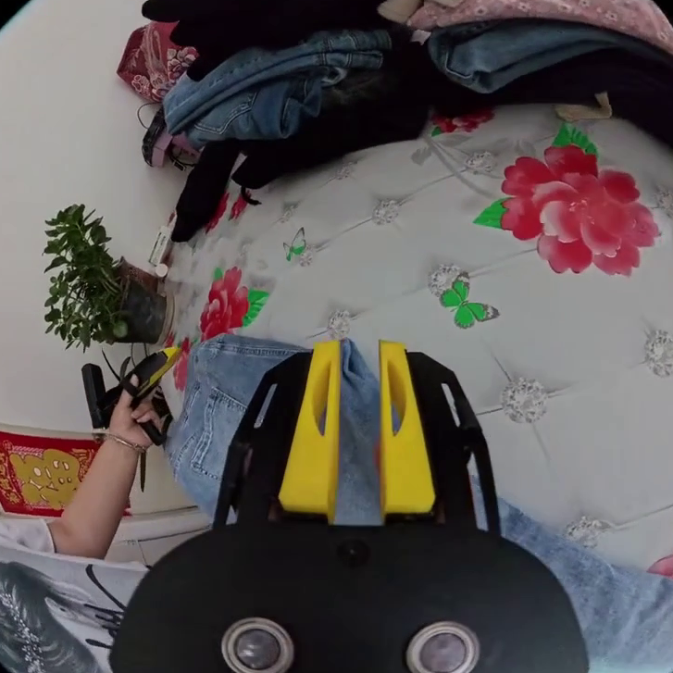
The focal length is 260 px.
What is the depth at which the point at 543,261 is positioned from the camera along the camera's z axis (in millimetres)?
166

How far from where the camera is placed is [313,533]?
0.150 feet

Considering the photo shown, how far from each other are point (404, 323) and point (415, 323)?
0.011m

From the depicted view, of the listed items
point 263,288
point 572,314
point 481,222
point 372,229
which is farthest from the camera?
point 263,288

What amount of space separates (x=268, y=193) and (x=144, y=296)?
1.624 feet

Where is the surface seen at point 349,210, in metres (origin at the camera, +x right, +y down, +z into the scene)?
(0.016, -0.163, 0.315)

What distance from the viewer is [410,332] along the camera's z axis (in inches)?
9.11

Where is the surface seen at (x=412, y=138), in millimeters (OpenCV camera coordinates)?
(95, -258, 274)

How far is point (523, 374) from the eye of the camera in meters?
0.163

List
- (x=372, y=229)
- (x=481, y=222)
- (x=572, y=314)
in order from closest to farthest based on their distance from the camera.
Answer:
(x=572, y=314) < (x=481, y=222) < (x=372, y=229)

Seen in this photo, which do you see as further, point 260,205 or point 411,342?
point 260,205

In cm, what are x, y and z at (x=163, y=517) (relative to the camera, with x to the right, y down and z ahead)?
(-143.0, 143.3, 151.6)

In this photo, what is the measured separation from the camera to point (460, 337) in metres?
0.201

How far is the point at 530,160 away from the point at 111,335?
865 millimetres

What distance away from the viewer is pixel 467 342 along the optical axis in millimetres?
196

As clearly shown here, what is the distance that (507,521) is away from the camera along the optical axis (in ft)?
0.451

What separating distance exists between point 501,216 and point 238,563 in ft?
0.916

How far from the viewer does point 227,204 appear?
606mm

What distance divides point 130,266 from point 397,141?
0.968 metres

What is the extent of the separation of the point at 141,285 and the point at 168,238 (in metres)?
0.377

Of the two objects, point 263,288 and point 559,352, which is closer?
point 559,352

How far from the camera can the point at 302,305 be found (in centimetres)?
33.1

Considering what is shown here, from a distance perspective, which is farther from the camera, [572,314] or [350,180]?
[350,180]
